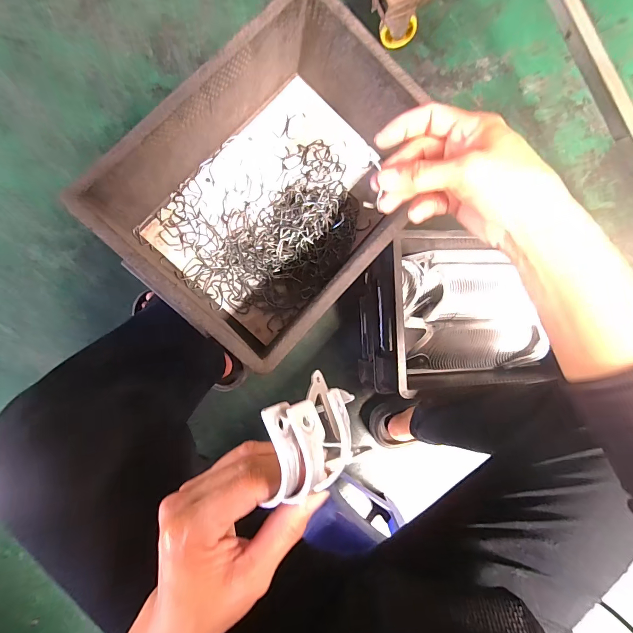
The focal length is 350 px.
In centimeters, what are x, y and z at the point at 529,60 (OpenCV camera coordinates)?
(51.5, -61.9, 88.2)

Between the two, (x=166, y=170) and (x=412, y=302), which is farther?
(x=412, y=302)

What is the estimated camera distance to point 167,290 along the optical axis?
320mm

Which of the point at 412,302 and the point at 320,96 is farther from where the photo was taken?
the point at 412,302

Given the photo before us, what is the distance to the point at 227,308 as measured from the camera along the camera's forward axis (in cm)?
44.0

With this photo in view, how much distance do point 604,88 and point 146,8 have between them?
0.882 meters

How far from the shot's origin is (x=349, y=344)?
2.360ft

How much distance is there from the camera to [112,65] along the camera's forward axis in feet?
2.274

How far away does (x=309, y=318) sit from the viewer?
347 millimetres

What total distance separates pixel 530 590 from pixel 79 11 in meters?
1.133

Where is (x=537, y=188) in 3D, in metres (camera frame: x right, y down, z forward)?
(0.134, -0.077, 0.218)

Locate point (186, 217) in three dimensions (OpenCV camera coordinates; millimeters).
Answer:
(-163, -121, 436)

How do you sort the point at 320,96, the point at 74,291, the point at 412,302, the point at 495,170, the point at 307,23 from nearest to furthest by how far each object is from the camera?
the point at 495,170, the point at 307,23, the point at 320,96, the point at 412,302, the point at 74,291

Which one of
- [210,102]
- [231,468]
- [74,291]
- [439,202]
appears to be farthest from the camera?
[74,291]

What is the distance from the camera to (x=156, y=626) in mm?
178

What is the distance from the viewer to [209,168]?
1.451 ft

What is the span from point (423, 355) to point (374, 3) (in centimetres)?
67.5

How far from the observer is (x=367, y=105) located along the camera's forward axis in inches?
16.95

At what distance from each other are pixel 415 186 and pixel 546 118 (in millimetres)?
832

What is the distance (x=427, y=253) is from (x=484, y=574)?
44.7 centimetres

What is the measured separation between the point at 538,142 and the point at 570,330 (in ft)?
2.673

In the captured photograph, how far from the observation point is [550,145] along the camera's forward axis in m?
0.839
